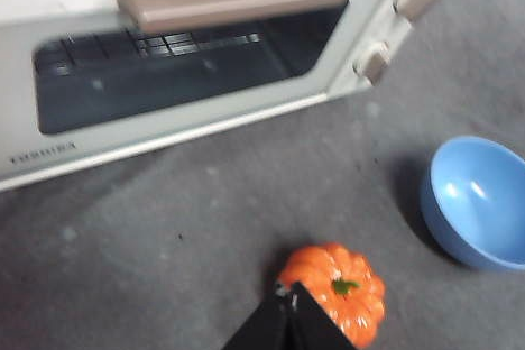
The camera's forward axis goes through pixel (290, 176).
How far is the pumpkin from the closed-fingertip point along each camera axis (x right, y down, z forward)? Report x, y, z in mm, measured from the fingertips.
[36, 47, 245]
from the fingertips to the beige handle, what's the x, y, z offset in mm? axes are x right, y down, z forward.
[-47, -115, 129]
